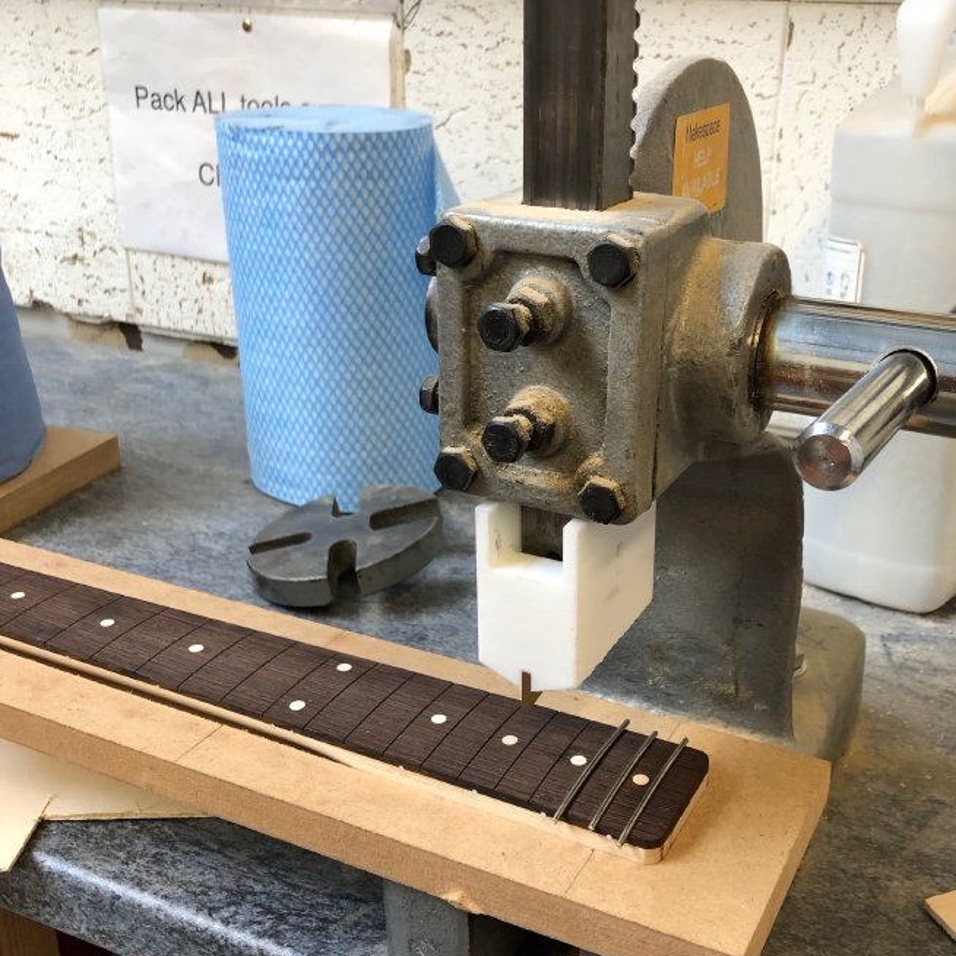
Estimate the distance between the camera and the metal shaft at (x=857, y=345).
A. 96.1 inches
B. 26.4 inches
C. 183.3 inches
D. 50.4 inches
B
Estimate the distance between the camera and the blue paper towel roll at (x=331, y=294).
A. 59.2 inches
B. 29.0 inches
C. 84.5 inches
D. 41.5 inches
D
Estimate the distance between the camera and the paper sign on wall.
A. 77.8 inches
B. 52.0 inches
B
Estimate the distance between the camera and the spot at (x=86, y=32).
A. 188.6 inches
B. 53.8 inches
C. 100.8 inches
B
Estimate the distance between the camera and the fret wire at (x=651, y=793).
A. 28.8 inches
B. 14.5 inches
A
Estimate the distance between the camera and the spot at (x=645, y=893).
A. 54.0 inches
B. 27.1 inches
B
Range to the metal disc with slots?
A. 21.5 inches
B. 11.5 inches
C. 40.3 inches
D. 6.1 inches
C
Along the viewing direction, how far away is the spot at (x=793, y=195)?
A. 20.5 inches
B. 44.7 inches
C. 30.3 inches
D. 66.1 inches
B
